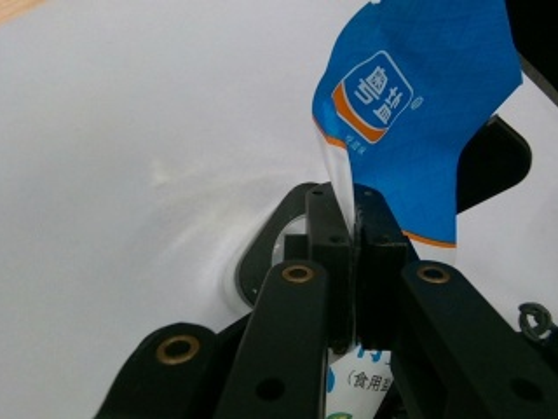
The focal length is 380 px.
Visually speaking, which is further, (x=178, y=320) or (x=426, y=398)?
(x=178, y=320)

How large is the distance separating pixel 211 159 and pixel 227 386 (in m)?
0.240

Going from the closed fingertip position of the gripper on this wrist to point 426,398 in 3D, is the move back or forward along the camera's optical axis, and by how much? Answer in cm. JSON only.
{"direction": "back", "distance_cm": 4.5}

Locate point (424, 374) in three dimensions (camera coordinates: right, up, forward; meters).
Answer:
(0.028, -0.031, 0.070)

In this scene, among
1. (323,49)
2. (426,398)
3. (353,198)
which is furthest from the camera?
(323,49)

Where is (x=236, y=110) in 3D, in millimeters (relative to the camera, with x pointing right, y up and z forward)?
(-33, 77, 295)

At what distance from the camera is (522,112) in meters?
0.381

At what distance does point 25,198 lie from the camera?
0.239m

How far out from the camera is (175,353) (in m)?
0.062

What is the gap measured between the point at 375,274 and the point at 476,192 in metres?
0.108

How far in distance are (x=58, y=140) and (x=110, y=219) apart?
0.205ft

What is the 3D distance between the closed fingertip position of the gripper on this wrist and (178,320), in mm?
167

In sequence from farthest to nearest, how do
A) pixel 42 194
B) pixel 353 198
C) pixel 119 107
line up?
pixel 119 107 > pixel 42 194 > pixel 353 198

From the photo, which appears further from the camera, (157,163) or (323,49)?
(323,49)

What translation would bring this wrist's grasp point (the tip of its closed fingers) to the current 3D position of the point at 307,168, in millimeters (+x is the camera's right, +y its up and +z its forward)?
(6, 39, 187)

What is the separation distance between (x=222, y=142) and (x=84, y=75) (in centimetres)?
10.4

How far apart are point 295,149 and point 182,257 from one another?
0.394 feet

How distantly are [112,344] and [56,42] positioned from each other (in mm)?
209

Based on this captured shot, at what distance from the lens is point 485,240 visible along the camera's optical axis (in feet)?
1.070

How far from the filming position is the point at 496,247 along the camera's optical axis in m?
0.328

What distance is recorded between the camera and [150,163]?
266 millimetres

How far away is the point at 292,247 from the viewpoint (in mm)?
99

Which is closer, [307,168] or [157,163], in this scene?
[157,163]

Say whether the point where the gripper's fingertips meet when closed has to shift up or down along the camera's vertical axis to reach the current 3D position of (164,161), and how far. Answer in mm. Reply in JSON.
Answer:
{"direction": "up", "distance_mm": 40}

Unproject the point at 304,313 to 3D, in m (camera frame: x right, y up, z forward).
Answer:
(0.004, -0.018, 0.064)

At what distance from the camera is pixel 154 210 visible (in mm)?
258

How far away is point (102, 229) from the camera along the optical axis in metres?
0.246
